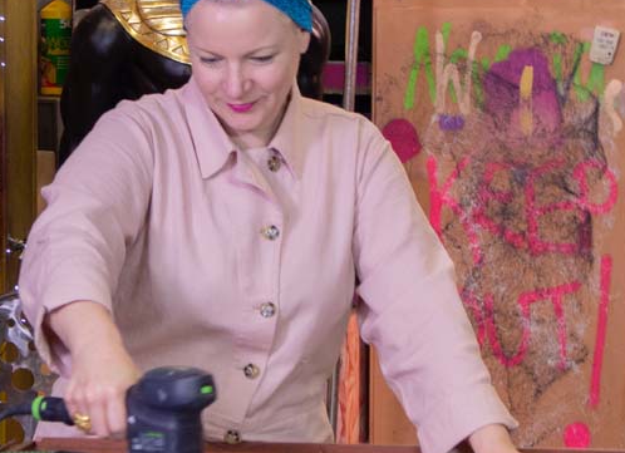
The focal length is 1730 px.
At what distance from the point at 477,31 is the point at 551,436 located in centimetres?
112

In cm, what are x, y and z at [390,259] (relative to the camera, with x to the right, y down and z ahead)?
(10, 4, 211)

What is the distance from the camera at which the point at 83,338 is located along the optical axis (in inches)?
68.3

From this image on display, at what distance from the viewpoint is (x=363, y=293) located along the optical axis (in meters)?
2.16

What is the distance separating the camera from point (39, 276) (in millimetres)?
1881

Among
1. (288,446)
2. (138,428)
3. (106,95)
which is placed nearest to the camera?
(138,428)

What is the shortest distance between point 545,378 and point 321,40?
3.83 feet

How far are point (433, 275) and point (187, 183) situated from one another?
0.33 m

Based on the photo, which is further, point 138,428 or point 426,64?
point 426,64

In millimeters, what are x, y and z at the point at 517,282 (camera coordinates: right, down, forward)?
(558, 154, 4739)

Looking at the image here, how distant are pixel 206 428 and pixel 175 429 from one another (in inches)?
24.0

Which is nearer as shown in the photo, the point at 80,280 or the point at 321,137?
the point at 80,280

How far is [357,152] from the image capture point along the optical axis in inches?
86.2

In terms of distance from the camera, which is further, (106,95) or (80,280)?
(106,95)

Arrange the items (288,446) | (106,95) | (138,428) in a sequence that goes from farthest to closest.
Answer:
(106,95)
(288,446)
(138,428)

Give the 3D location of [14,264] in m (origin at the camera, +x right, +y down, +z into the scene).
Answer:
(-0.84, 0.11, 4.86)

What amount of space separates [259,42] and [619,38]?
2817mm

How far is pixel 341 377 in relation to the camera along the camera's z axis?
12.9 feet

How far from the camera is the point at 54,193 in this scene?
204 cm

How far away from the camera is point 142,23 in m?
4.18

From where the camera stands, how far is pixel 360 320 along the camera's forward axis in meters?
2.23

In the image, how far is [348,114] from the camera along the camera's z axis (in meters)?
2.28

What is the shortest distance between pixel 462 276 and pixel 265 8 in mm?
2780
